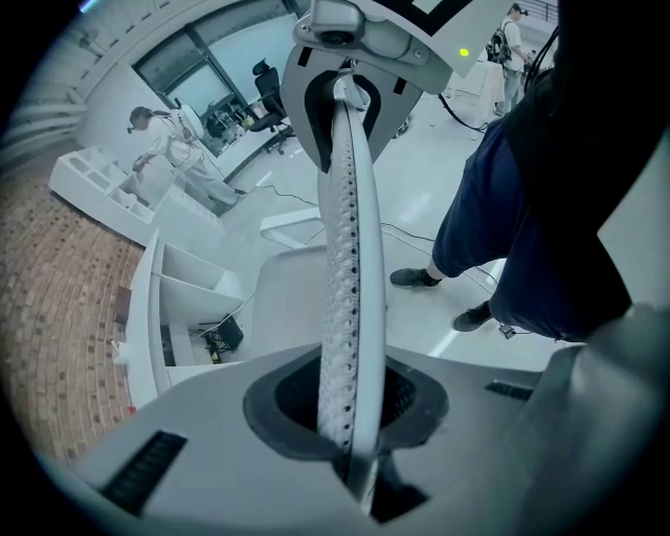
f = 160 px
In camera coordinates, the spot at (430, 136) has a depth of 119.1 centimeters.
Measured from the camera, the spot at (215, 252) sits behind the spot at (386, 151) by 21.2 centimeters.
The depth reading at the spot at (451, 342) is 64.4 centimeters.
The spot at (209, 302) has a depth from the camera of 90.3 centimeters.
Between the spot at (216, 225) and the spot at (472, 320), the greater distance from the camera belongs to the spot at (216, 225).
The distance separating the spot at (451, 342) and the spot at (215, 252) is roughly 214.7 centimeters.
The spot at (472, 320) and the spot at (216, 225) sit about 226.9 centimeters from each other.
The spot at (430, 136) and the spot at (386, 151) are 53.3 centimeters apart.
